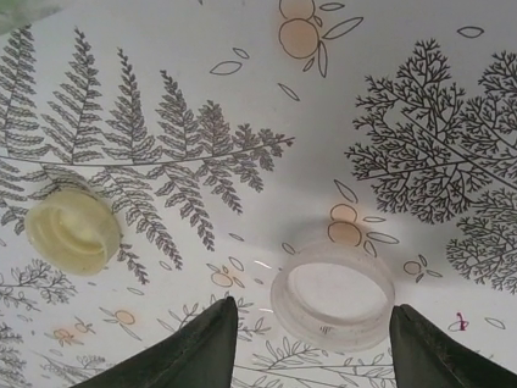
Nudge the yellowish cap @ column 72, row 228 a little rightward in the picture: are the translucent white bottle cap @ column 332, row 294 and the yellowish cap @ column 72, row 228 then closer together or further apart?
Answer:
closer together
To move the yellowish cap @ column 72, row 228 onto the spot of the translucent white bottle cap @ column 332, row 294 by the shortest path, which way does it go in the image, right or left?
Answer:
right
